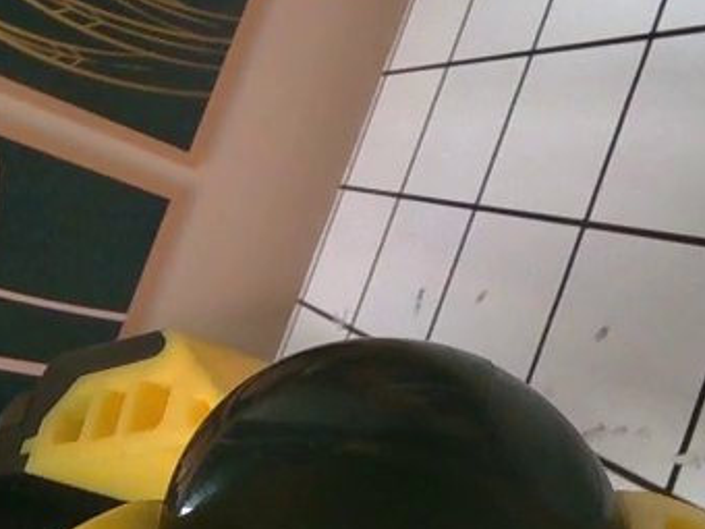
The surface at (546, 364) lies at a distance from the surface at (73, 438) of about 11.0 inches.
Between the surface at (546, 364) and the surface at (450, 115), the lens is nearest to the surface at (546, 364).
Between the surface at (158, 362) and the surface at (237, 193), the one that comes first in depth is the surface at (158, 362).
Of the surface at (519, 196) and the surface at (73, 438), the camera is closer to the surface at (73, 438).
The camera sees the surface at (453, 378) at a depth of 3.1 inches.
